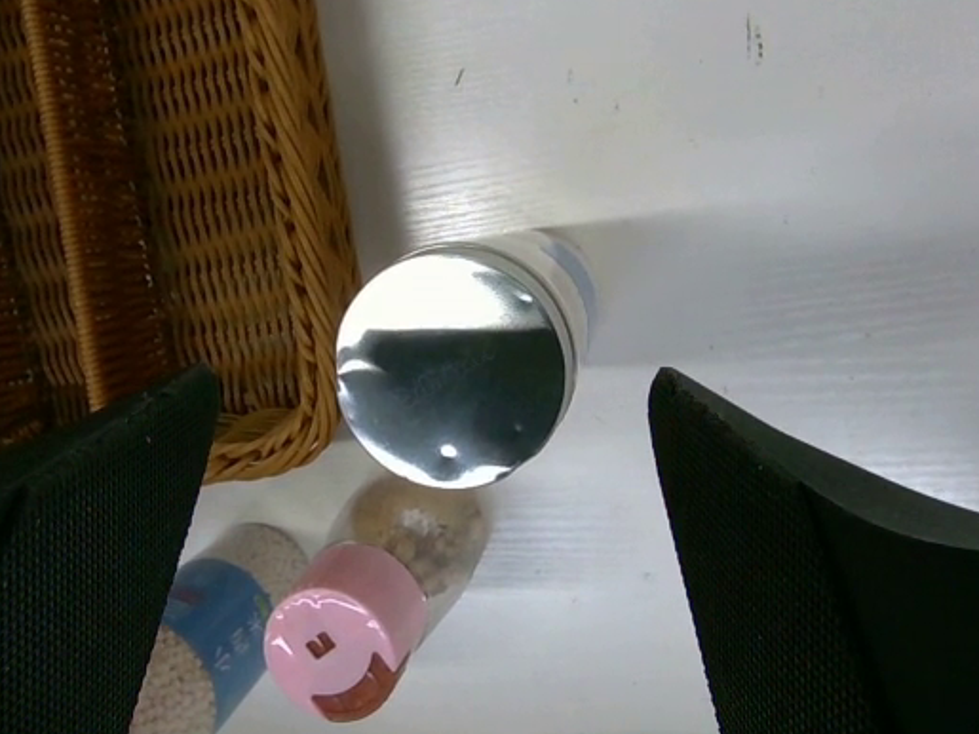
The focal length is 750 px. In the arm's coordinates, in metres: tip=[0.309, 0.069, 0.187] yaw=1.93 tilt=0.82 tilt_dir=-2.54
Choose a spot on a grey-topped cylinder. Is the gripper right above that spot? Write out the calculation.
Grey-topped cylinder: pixel (462, 343)
Where the gripper would land: (460, 361)
Error right in the picture ≈ 0.000 m
Error up in the picture ≈ 0.004 m
Picture right, in the arm's axes = (cos(yaw), sin(yaw)) = (cos(1.93), sin(1.93)) = (-0.352, 0.936)
Picture up, in the arm's axes = (-sin(yaw), cos(yaw)) = (-0.936, -0.352)
Move = error right × picture right + error up × picture up = 0.000 × (-0.352, 0.936) + 0.004 × (-0.936, -0.352) = (-0.004, -0.001) m
New position = tip + move = (0.309, 0.069) + (-0.004, -0.001) = (0.305, 0.068) m
Distance to move = √((-0.004)² + (-0.001)²) = 0.004 m
Lined up (within 0.02 m)? 0.004 < 0.02, so yes
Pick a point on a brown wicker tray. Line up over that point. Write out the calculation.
Brown wicker tray: pixel (90, 44)
Where the gripper would land: (460, 361)
Error right in the picture ≈ -0.196 m
Error up in the picture ≈ 0.109 m
Picture right, in the arm's axes = (cos(yaw), sin(yaw)) = (cos(1.93), sin(1.93)) = (-0.352, 0.936)
Picture up, in the arm's axes = (-sin(yaw), cos(yaw)) = (-0.936, -0.352)
Move = error right × picture right + error up × picture up = -0.196 × (-0.352, 0.936) + 0.109 × (-0.936, -0.352) = (-0.033, -0.222) m
New position = tip + move = (0.309, 0.069) + (-0.033, -0.222) = (0.276, -0.153) m
Distance to move = √((-0.033)² + (-0.222)²) = 0.224 m
Already lined up (within 0.02 m)? 0.224 ≥ 0.02, so no
